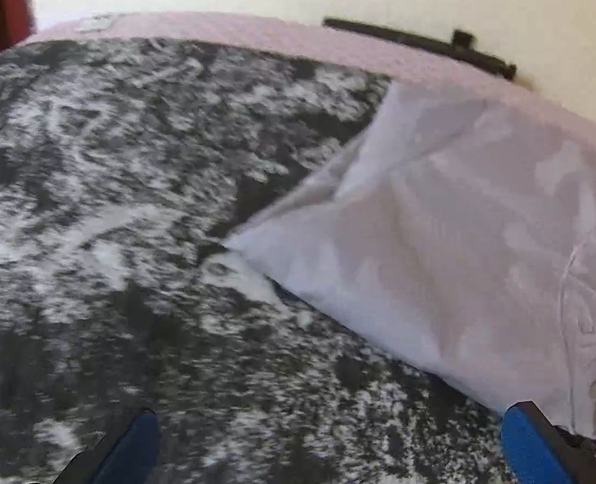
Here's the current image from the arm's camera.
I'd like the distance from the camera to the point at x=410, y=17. 48.6 cm.
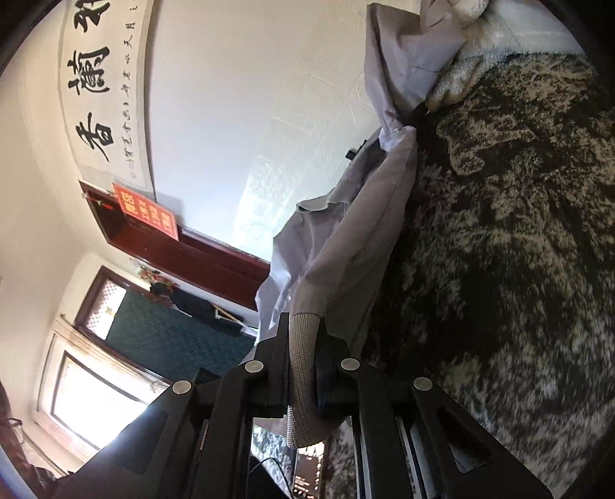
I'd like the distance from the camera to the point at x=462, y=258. 19.9 cm.
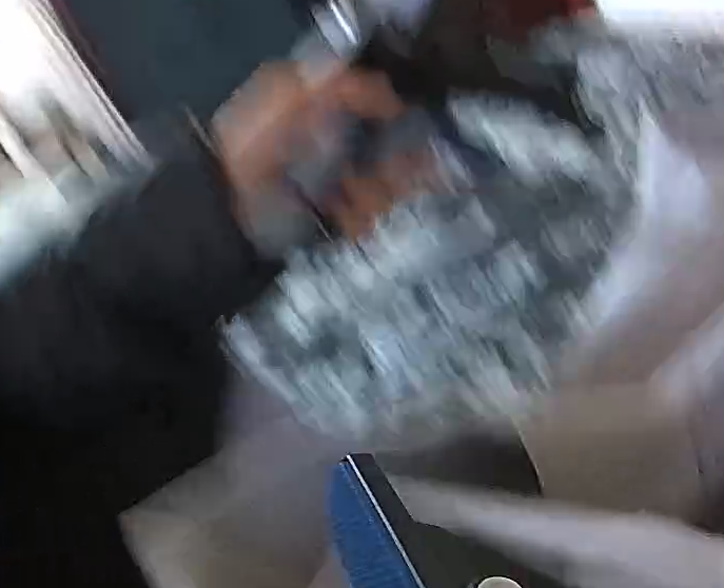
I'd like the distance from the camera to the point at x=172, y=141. 36.4 cm.
